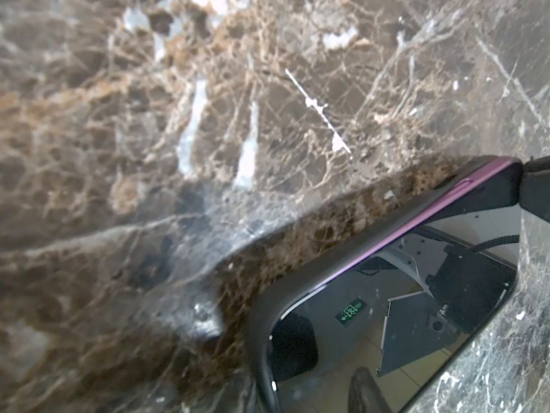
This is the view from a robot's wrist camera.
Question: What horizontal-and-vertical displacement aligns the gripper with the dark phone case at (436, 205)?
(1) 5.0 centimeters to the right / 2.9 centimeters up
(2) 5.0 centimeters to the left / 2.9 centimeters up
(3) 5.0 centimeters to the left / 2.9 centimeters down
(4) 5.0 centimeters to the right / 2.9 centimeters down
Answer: 1

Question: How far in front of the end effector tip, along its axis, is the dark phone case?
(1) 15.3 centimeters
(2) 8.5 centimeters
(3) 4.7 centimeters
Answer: 3

